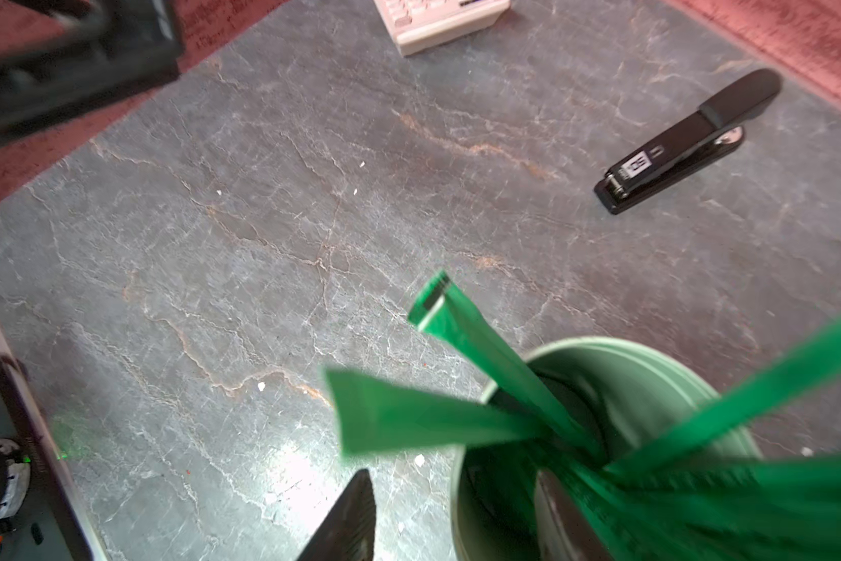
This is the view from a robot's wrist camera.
Ignoring sideways offset, the black stapler at (704, 136) is ahead of the fingertips along the gripper's pointing direction by 24.0 cm.
From the wrist cam's viewpoint, getting the tool on the black stapler at (704, 136) means going up.
To bring the tool in line with the black stapler at (704, 136), nudge it right.
